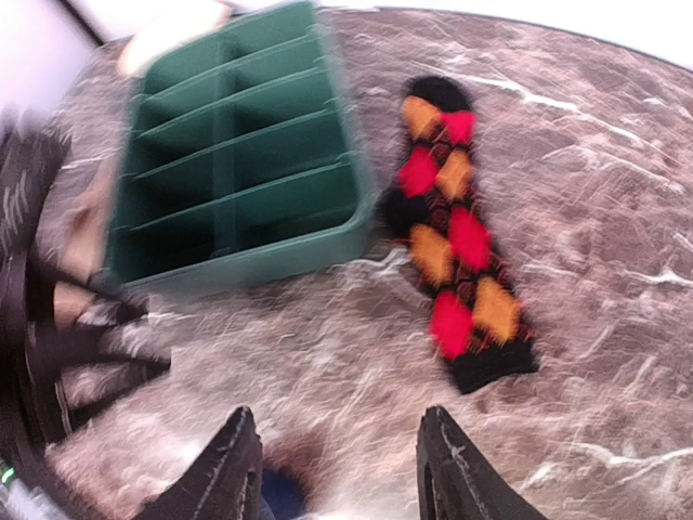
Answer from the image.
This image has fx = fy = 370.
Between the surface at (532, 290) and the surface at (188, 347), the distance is 31.1 centimetres.
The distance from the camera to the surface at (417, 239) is 30.9 centimetres.
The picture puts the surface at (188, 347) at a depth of 32.7 centimetres.
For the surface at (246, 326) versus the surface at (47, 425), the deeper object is the surface at (246, 326).
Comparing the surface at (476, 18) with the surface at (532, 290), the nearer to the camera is the surface at (532, 290).
